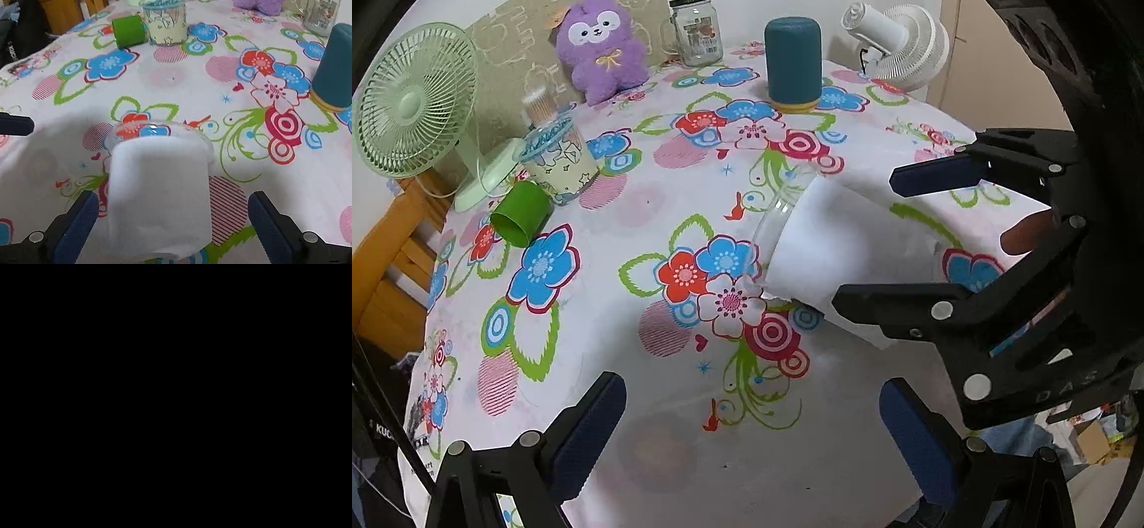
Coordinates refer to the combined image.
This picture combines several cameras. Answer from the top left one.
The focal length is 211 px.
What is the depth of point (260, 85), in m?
0.246
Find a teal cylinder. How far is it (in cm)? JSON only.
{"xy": [344, 71], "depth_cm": 17.0}
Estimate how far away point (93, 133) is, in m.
0.217
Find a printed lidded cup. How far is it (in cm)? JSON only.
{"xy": [164, 18], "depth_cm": 27.2}
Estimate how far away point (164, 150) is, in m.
0.125
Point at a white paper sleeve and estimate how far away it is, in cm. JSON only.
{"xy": [161, 194], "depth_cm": 11.5}
